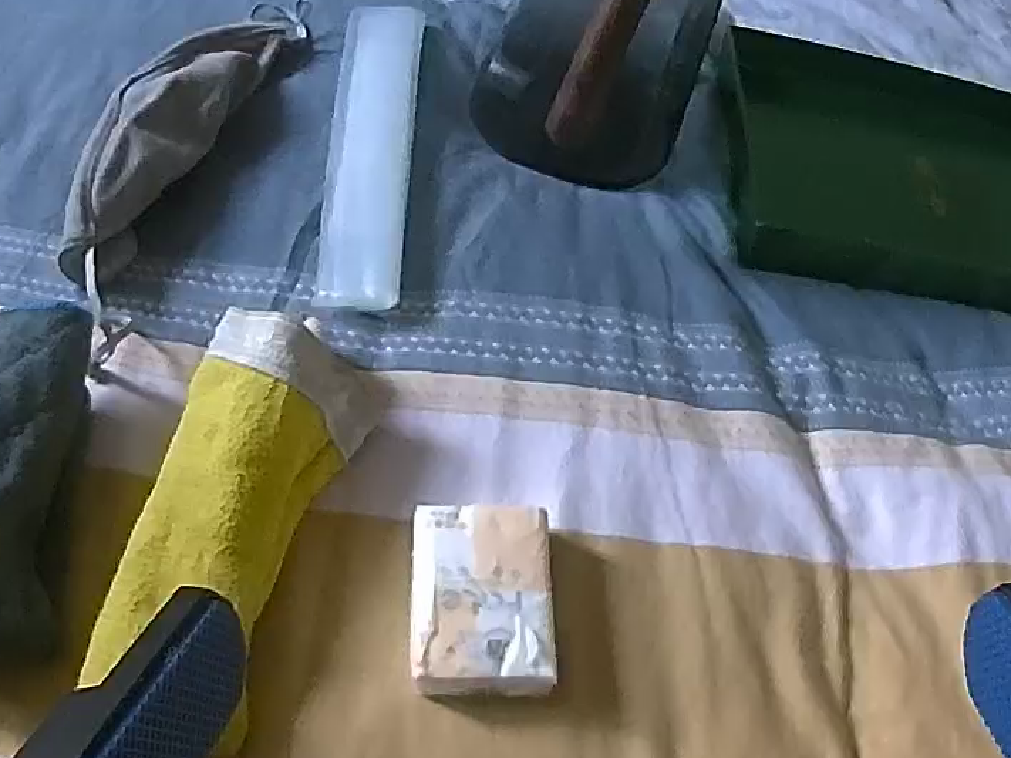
Prompt: Where would you grab the grey fabric pouch, its left or right side, to pull it in toward the middle of the image?
Response: right

Prompt: From the camera's view, which side of the grey fabric pouch faces away from the tissue pack, left or right, so a sideways reach there won't hit the tissue pack?
Response: left

Prompt: If the rolled yellow towel at (218, 505) were slid straight up to the top edge of the photo, would it still be in the left half?
Response: yes

